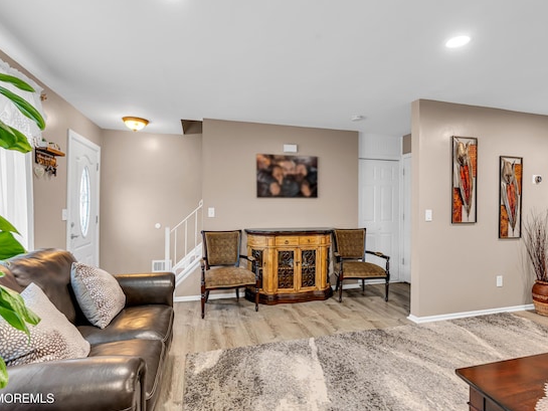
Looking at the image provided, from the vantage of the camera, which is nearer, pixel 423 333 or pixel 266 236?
pixel 423 333

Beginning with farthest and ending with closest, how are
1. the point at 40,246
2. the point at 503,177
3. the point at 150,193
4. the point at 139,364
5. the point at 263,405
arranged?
the point at 150,193
the point at 503,177
the point at 40,246
the point at 263,405
the point at 139,364

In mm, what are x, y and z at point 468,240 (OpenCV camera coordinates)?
(2192, 397, 3394)

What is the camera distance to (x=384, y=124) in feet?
13.8

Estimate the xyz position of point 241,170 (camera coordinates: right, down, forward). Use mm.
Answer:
(-439, -481, 4108)

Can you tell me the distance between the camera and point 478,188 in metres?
3.41

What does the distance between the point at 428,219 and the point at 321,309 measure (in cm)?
160

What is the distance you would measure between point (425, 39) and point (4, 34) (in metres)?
2.85

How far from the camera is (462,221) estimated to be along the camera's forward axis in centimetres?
333

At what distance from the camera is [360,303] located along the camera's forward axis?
384 centimetres

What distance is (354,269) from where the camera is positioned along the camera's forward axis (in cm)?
382

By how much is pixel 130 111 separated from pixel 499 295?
4.93m

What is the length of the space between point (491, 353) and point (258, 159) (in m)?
3.21

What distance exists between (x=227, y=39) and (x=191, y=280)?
121 inches

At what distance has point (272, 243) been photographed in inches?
147

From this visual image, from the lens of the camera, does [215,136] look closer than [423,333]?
No

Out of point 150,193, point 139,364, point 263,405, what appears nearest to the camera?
point 139,364

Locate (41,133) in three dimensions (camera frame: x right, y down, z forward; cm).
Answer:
(-209, -65, 272)

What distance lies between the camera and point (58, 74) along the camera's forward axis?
262 cm

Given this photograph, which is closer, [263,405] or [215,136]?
[263,405]

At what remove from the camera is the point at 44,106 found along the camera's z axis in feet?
9.22

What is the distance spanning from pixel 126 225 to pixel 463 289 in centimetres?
466

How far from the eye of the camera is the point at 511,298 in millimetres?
3597
